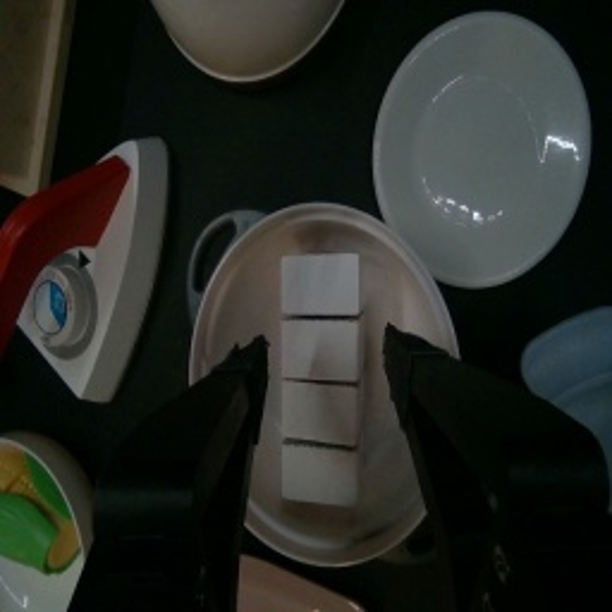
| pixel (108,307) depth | 21 centimetres |
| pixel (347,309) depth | 16 centimetres |
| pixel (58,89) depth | 24 centimetres |
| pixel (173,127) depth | 23 centimetres |
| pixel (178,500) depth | 7 centimetres |
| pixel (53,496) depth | 23 centimetres |
